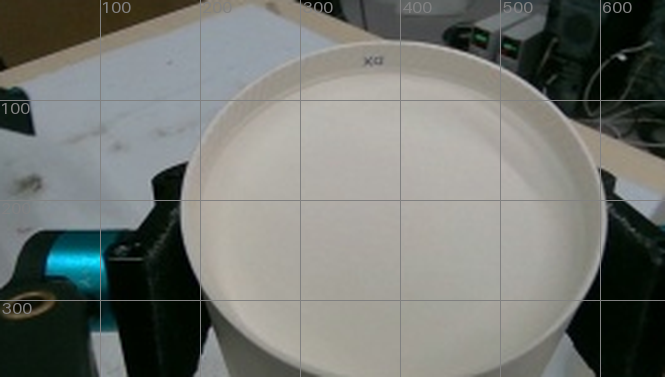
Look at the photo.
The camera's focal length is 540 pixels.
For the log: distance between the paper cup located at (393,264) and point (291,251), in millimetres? Estimated: 16 mm.
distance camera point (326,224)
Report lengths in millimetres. I'd estimate 87 mm.
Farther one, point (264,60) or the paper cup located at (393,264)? Point (264,60), I'd say.
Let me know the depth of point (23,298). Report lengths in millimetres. Roughly 70 mm.
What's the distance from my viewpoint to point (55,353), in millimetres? Roughly 59 mm.
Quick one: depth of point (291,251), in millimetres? Close to 84 mm.
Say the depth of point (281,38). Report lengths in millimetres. That's 611 mm.
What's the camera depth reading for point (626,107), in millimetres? About 1621 mm.
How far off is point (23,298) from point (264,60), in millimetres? approx 523 mm
